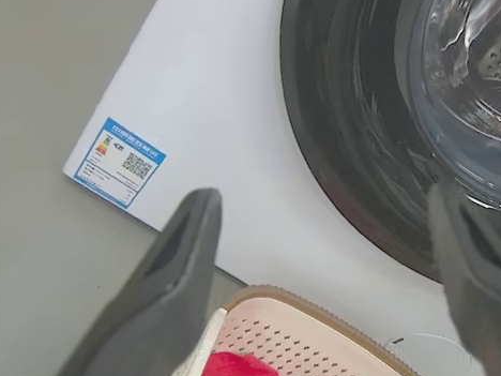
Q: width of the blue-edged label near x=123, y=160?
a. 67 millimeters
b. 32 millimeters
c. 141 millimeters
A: a. 67 millimeters
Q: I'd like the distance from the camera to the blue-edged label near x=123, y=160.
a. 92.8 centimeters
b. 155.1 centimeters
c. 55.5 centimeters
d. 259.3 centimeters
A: c. 55.5 centimeters
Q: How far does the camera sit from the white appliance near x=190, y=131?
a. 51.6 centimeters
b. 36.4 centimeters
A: a. 51.6 centimeters
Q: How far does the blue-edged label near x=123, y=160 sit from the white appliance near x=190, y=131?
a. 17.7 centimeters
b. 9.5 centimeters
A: b. 9.5 centimeters
